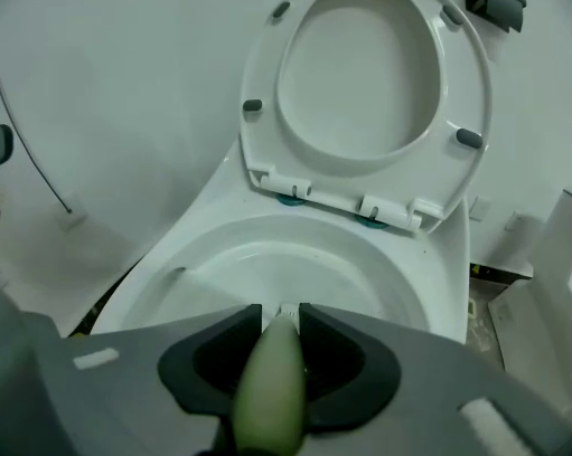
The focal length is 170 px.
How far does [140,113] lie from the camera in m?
0.418

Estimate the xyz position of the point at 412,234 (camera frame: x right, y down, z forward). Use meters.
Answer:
(0.190, 0.010, 0.221)

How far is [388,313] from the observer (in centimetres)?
20.3

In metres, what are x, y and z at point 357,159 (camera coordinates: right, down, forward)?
(0.095, -0.090, 0.203)

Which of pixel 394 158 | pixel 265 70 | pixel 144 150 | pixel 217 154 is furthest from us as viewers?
pixel 217 154

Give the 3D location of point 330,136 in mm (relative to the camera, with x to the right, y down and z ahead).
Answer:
(66, -132, 223)

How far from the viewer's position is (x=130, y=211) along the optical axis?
1.669 feet

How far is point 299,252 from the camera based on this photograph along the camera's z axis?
0.952 feet

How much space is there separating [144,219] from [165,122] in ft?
1.348

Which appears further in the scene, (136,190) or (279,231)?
(136,190)

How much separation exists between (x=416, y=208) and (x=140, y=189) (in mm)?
825

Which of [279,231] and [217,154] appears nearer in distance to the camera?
[279,231]

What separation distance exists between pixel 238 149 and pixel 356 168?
0.205m

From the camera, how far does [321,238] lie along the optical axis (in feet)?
0.890

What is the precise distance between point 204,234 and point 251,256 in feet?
0.297

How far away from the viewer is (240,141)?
0.277 m

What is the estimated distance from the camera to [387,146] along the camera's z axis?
19.5cm

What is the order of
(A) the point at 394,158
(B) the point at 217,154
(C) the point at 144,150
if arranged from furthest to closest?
1. (B) the point at 217,154
2. (C) the point at 144,150
3. (A) the point at 394,158

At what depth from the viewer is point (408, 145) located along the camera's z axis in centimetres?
16.7

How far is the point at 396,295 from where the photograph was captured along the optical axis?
19.0cm

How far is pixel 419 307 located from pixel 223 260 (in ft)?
0.937

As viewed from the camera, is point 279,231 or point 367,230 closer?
point 367,230

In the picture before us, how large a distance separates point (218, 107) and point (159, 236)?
628 mm
